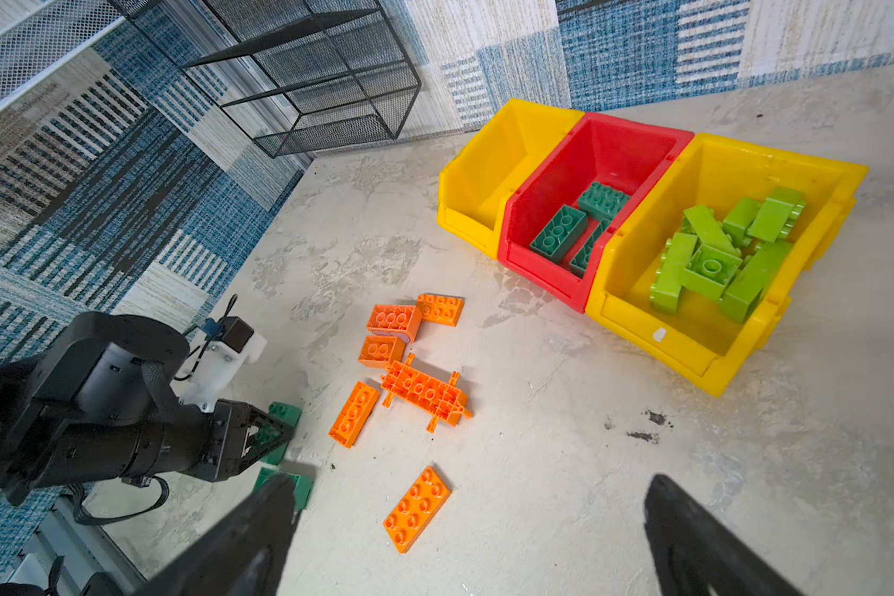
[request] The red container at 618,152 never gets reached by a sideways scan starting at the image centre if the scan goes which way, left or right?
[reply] left
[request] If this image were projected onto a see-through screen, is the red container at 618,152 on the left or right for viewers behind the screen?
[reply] left
